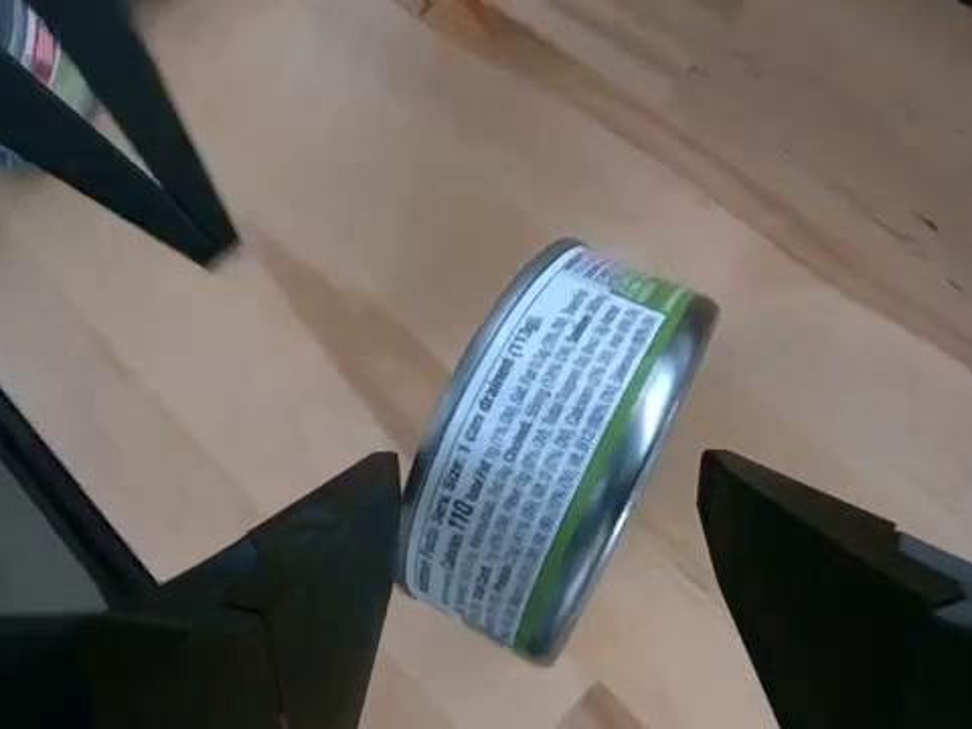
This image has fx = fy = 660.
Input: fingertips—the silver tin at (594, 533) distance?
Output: Around 11 millimeters
